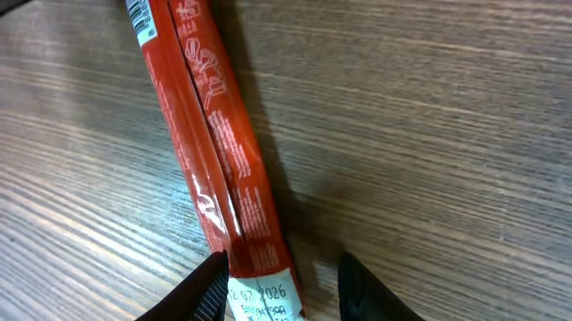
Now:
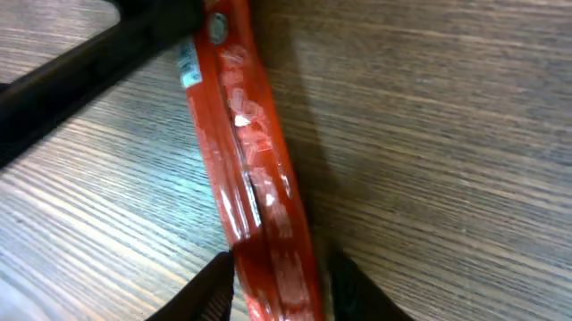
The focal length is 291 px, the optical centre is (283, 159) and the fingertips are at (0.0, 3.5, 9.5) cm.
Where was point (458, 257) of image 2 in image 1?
[495, 266]
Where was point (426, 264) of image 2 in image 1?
[461, 274]
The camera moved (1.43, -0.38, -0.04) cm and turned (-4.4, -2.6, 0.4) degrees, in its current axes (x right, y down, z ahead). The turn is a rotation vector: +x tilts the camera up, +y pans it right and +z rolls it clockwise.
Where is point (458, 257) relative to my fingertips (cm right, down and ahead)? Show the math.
Same point in image 1: (495, 266)
Lens distortion: small
With the camera's turn undone = (495, 266) rotated by (4.4, 2.6, -0.4) degrees = (511, 243)
Disparity in x = 511 − 458 = 53 px
Pixels from centre = 511 − 283 = 228 px
Depth = (focal length × move right − pixels from centre × move ahead) ÷ disparity = (291 × 1.43 − 228 × (-0.04)) ÷ 53 = (416.13 − (-9.12)) ÷ 53 = 425.25 ÷ 53 = 8.0 cm
Right of the camera = (x − centre x) × depth ÷ focal length = (458 − 283) × 8.0 ÷ 291 = 4.8 cm
Down from the camera = (y − centre y) × depth ÷ focal length = (257 − 159) × 8.0 ÷ 291 = 2.7 cm
From the fingertips = (right, down, depth) − fingertips = (4.8, 2.7, 8.0) − (0.0, 3.5, 9.5) = (4.8, -0.8, -1.5) cm
Would the fingertips close on that exact spot? maybe
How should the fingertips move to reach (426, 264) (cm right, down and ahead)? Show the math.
Same point in image 1: (461, 274)
Lens distortion: small
With the camera's turn undone = (461, 274) rotated by (4.4, 2.6, -0.4) degrees = (475, 251)
Disparity in x = 475 − 426 = 49 px
Pixels from centre = 475 − 283 = 192 px
Depth = (focal length × move right − pixels from centre × move ahead) ÷ disparity = (291 × 1.43 − 192 × (-0.04)) ÷ 49 = (416.13 − (-7.68)) ÷ 49 = 423.81 ÷ 49 = 8.6 cm
Right of the camera = (x − centre x) × depth ÷ focal length = (426 − 283) × 8.6 ÷ 291 = 4.2 cm
Down from the camera = (y − centre y) × depth ÷ focal length = (264 − 159) × 8.6 ÷ 291 = 3.1 cm
From the fingertips = (right, down, depth) − fingertips = (4.2, 3.1, 8.6) − (0.0, 3.5, 9.5) = (4.2, -0.4, -0.9) cm
Would the fingertips close on that exact spot? maybe
